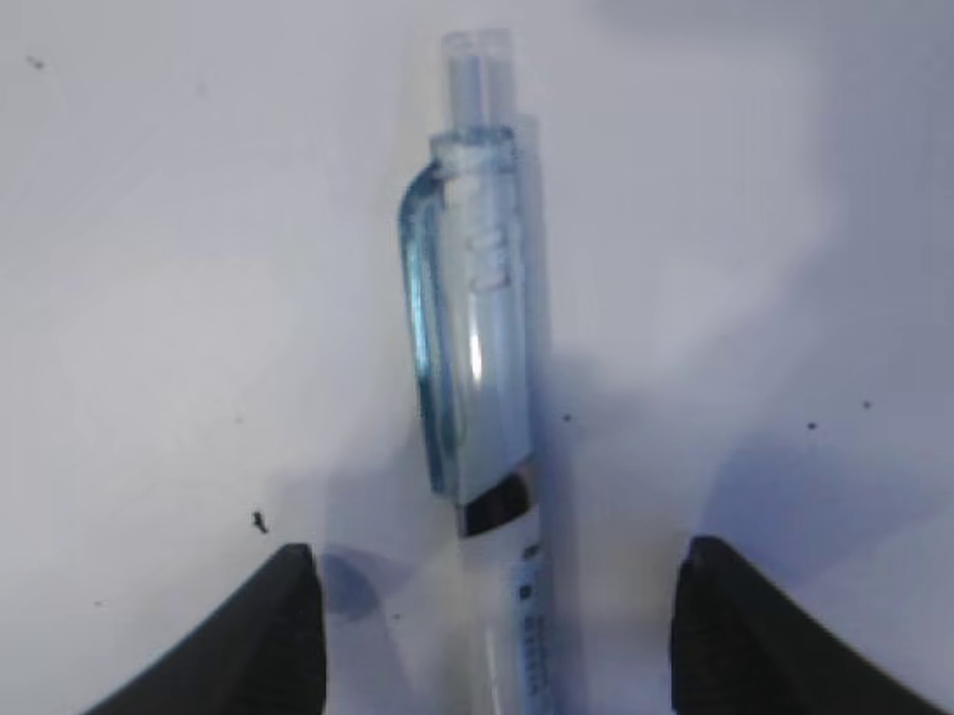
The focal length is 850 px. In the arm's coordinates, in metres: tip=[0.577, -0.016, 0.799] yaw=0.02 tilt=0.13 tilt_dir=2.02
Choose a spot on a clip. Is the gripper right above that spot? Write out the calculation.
Clip: at (429, 384)
Spot straight below the gripper: (492, 565)
Gap right in the picture: about -0.008 m
Gap up in the picture: about 0.026 m
Picture right, in the arm's axes = (cos(yaw), sin(yaw)) = (cos(0.02), sin(0.02)) = (1.000, 0.020)
Picture up, in the arm's axes = (-sin(yaw), cos(yaw)) = (-0.020, 1.000)
Move = gap right * picture right + gap up * picture up = -0.008 * (1.000, 0.020) + 0.026 * (-0.020, 1.000) = (-0.009, 0.026) m
Target = tip + move = (0.577, -0.016) + (-0.009, 0.026) = (0.568, 0.010) m
Distance to move = sqrt((-0.009)^2 + 0.026^2) = 0.028 m
Lined up (within 0.02 m)? 0.028 >= 0.02, so no
